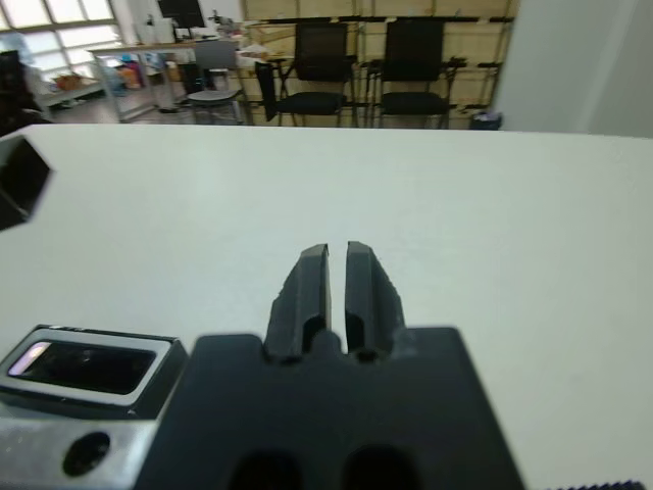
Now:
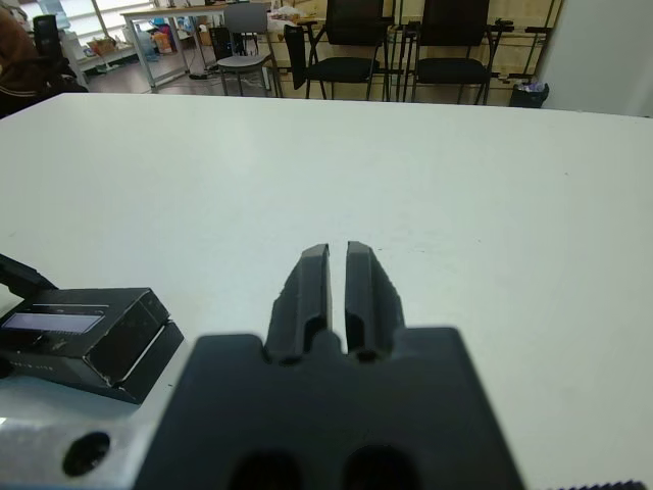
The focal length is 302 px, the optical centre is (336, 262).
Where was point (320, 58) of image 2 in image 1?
[290, 93]
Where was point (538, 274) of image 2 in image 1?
[527, 278]
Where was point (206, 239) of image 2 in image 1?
[194, 262]
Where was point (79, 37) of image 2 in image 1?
[43, 73]
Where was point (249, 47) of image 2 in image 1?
[219, 83]
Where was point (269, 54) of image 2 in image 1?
[240, 89]
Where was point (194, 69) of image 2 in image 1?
[163, 104]
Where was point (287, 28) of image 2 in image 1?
[257, 64]
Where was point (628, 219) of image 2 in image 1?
[598, 225]
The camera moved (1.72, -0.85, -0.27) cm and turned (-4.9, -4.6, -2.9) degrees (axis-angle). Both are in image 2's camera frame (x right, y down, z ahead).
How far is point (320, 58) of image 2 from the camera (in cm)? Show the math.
In image 1: (290, 93)
Lens distortion: small
Corrected for the turn = (290, 93) rotated by (4.9, 4.6, 2.9) degrees = (322, 57)
Disparity in x = 322 − 320 = 2 px, too small to triangulate
Depth ≈ 240.4 cm
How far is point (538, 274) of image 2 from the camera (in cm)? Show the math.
In image 1: (527, 278)
Lens distortion: small
Corrected for the turn = (527, 278) rotated by (4.9, 4.6, 2.9) degrees = (562, 263)
Disparity in x = 562 − 538 = 24 px
Pixels from centre = 562 − 336 = 226 px
Depth = (focal length × move right − pixels from centre × move ahead) ÷ disparity = (302 × 1.72 − 226 × (-0.27)) ÷ 24 = (519.44 − (-61.02)) ÷ 24 = 580.46 ÷ 24 = 24.2 cm
